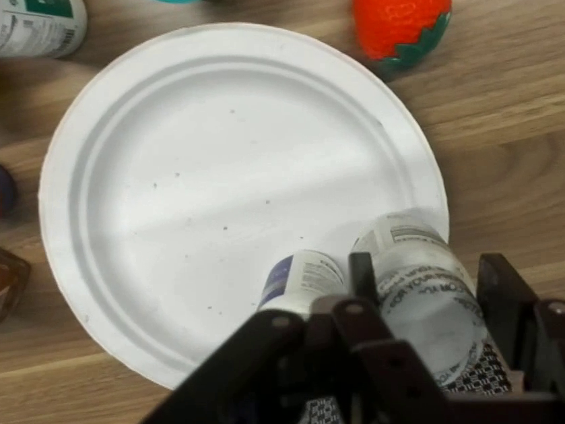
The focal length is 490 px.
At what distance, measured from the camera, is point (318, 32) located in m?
0.25

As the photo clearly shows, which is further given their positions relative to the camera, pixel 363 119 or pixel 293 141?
pixel 293 141

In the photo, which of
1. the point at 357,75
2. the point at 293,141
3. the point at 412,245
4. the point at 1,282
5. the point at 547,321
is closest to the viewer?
the point at 547,321

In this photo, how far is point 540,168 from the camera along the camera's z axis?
0.853 feet

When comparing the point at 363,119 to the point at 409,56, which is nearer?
the point at 409,56

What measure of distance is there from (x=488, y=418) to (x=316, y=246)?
205 millimetres

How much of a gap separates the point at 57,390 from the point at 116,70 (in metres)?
0.22

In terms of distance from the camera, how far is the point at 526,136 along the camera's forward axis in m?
0.26

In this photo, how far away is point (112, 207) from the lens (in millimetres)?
292

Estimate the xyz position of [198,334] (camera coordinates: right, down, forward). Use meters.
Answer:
(-0.051, 0.076, 0.314)

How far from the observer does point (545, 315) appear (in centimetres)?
11.6

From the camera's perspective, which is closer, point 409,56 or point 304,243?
point 409,56

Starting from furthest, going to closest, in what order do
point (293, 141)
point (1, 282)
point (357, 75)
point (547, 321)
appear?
point (1, 282), point (293, 141), point (357, 75), point (547, 321)

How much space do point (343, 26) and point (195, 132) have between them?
0.318 feet

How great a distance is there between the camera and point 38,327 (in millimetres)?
329

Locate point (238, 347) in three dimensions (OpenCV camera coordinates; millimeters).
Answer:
(-9, 30, 109)

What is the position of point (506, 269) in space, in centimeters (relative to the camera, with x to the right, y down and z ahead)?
(6.8, 1.7, 14.4)

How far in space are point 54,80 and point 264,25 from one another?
0.382 ft

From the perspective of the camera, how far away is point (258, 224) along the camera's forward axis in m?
0.29

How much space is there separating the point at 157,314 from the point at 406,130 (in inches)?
7.26

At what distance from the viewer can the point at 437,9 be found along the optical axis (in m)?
0.21

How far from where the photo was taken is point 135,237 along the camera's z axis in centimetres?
29.9

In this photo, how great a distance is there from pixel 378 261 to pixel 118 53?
0.18 meters
